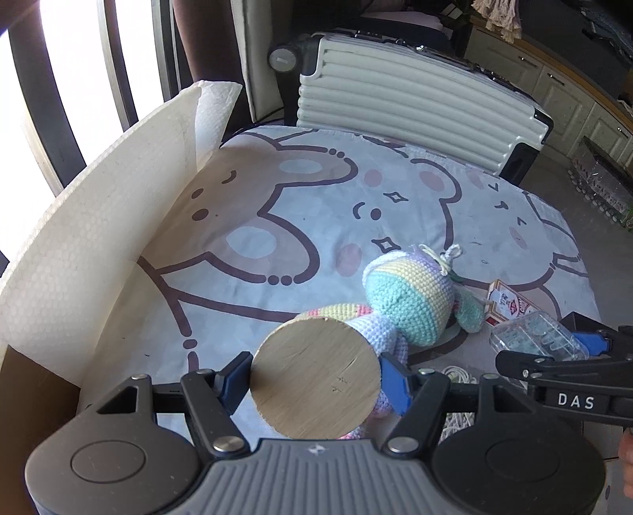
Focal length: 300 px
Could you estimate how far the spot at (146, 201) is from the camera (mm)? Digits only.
304
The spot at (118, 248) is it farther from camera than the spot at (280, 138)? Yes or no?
No.
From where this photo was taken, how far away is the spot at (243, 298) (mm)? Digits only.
302
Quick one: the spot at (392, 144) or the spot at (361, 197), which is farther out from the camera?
spot at (392, 144)
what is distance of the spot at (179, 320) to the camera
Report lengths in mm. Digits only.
285
